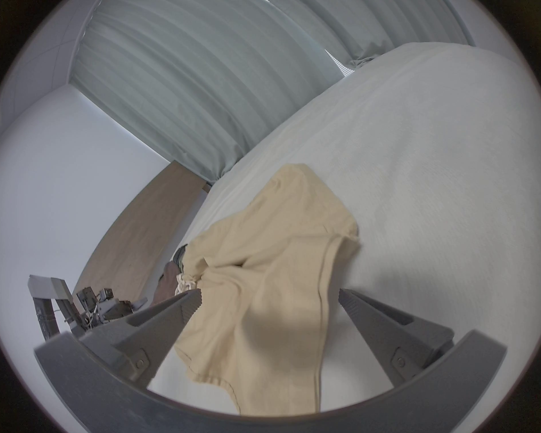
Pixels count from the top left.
Which is the closer of the two, the surface at 347,168 or the surface at 351,111? Answer in a sentence. Of the surface at 347,168 and the surface at 351,111, the one in front from the camera's view is the surface at 347,168.
Which is the closer of the two, the surface at 189,187 or the surface at 218,245? Answer in a sentence. Of the surface at 189,187 and the surface at 218,245, the one in front from the camera's view is the surface at 218,245.
Which is the closer of the two, the surface at 298,124 or the surface at 342,137? Answer in a sentence. Of the surface at 298,124 and the surface at 342,137, the one in front from the camera's view is the surface at 342,137.
How long would a straight line from the surface at 351,111 to the surface at 342,137 be? Answer in mm. Answer in a sentence. Between the surface at 351,111 and the surface at 342,137, the distance is 132 millimetres.
Camera distance of the surface at 215,170? Answer in mm. Answer in a sentence. From the viewpoint of this photo, the surface at 215,170 is 1284 millimetres away.
